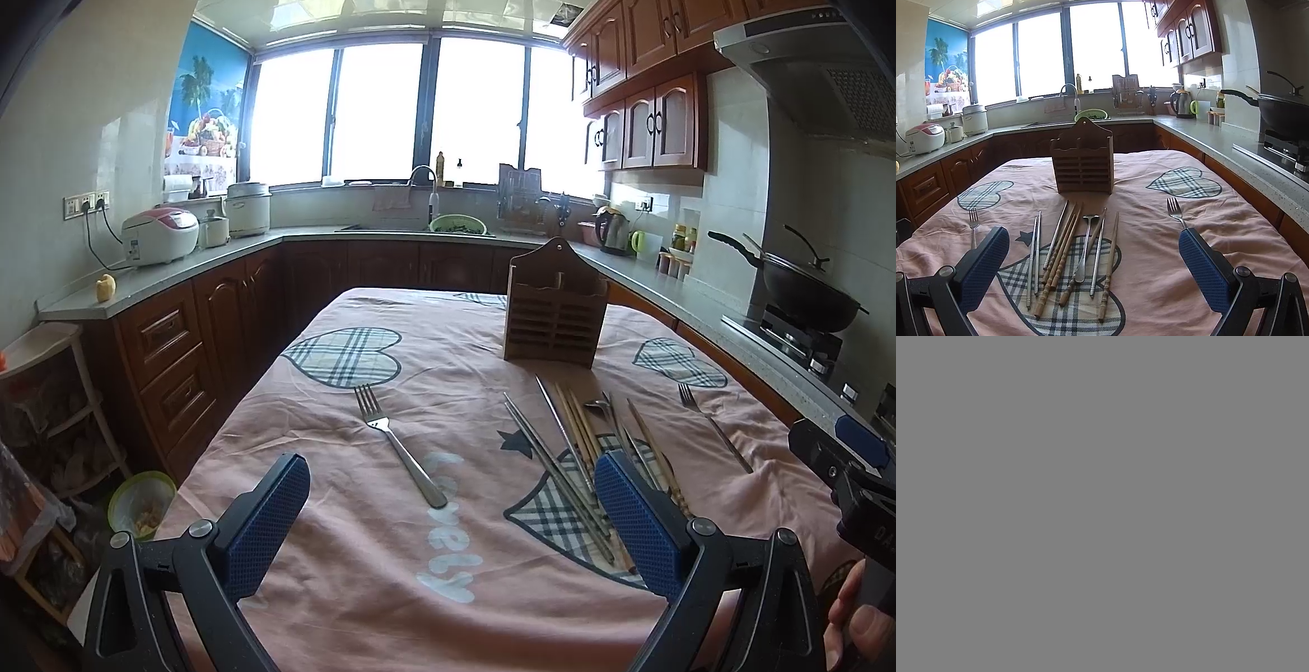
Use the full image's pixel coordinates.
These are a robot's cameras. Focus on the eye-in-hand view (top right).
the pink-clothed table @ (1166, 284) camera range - 0.21 meters
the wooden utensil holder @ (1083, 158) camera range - 0.46 meters
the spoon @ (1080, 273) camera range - 0.24 meters
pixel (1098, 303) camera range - 0.20 meters
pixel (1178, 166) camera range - 0.59 meters
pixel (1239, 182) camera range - 0.45 meters
